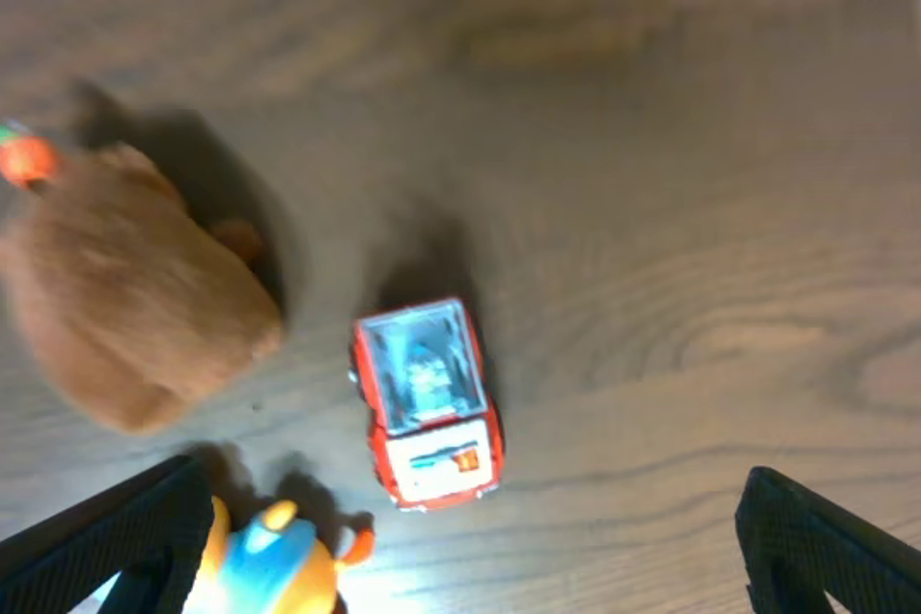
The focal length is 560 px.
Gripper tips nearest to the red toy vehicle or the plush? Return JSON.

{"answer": "red toy vehicle"}

